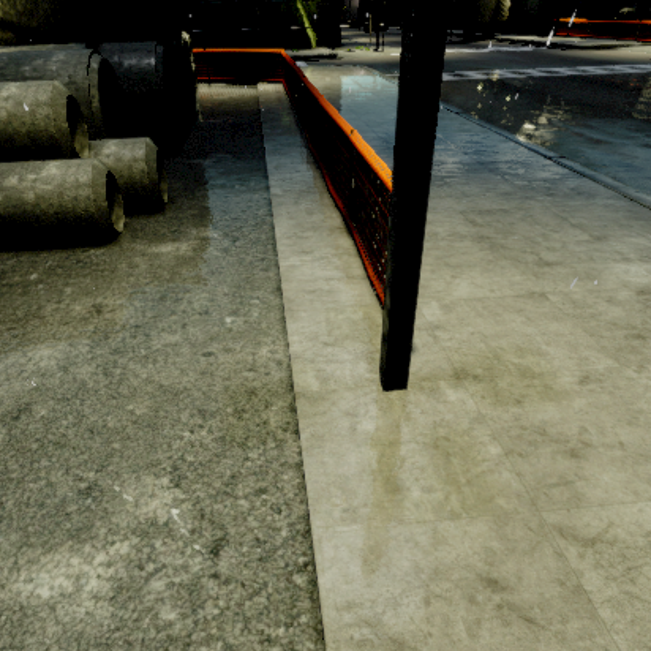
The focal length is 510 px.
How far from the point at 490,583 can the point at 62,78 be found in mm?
8934

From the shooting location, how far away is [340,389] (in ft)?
12.1

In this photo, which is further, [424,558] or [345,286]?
[345,286]

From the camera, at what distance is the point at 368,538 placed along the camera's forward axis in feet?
8.39

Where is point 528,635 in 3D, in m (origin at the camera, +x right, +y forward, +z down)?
(0.89, 2.11, 1.38)

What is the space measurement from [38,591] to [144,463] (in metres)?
0.96

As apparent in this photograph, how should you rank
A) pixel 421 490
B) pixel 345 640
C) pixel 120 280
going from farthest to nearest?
1. pixel 120 280
2. pixel 421 490
3. pixel 345 640

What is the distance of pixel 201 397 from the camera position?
385cm

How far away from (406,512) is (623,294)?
352 cm

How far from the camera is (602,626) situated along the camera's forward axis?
2.15 metres

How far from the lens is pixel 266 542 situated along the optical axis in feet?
8.84

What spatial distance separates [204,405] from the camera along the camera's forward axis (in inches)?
148

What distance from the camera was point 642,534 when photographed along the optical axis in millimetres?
2578

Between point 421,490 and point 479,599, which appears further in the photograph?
point 421,490

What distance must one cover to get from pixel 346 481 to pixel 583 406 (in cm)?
179

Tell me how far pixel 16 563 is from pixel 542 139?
1297 centimetres

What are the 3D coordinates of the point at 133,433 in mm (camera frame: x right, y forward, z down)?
(-1369, 3488, 783)

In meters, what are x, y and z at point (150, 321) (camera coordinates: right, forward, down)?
(-1.70, 4.89, -0.01)

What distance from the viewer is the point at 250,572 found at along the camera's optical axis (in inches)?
99.6

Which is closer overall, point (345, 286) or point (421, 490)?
point (421, 490)

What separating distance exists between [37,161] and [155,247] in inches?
68.0

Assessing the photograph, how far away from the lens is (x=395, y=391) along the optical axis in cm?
367

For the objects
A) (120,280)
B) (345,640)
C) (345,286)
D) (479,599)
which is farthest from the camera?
(120,280)
